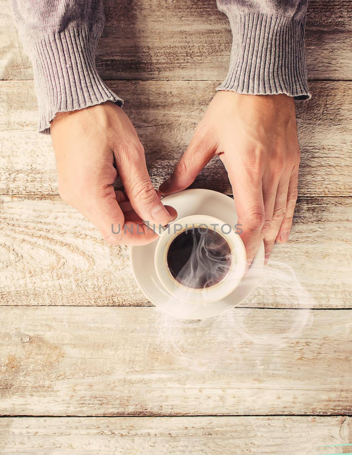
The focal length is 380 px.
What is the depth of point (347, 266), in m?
0.40
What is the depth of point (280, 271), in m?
0.39
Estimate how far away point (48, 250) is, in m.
0.39
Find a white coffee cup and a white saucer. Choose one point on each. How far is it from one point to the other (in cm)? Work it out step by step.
White coffee cup: at (212, 289), depth ≈ 35.1 cm
White saucer: at (147, 257), depth ≈ 36.1 cm
Gap across the image ≈ 6.7 cm
Depth gap = 36.1 - 35.1 = 1.0 cm
Straight-line distance = sqrt(gap across the image^2 + depth gap^2) = sqrt(6.7^2 + 1.0^2) = 6.8 cm
